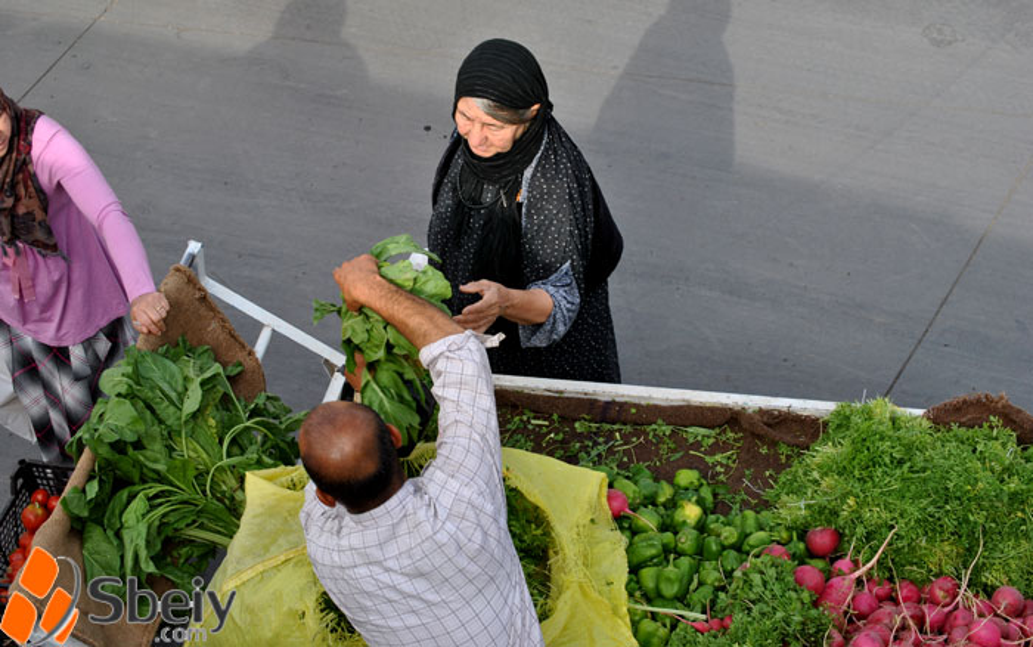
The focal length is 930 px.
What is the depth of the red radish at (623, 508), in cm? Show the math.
Edge pixels: (614, 488), (654, 531)
True span ≈ 17.8 cm
Apparent span = √((654 - 614)² + (531 - 488)²) = 59 px
Depth = focal length × true span / apparent span = 930 × 17.8 / 59 = 280.6 cm
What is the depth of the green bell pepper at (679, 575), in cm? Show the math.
Edge pixels: (679, 557), (679, 599)
True span ≈ 12.2 cm
Apparent span = 599 - 557 = 42 px
Depth = focal length × true span / apparent span = 930 × 12.2 / 42 = 270.1 cm
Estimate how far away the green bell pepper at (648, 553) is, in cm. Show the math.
Edge pixels: (627, 552), (664, 552)
True span ≈ 10.9 cm
Apparent span = 664 - 627 = 37 px
Depth = focal length × true span / apparent span = 930 × 10.9 / 37 = 274.0 cm
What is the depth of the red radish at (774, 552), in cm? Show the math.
Edge pixels: (761, 551), (790, 557)
True span ≈ 8.6 cm
Apparent span = √((790 - 761)² + (557 - 551)²) = 30 px
Depth = focal length × true span / apparent span = 930 × 8.6 / 30 = 266.6 cm
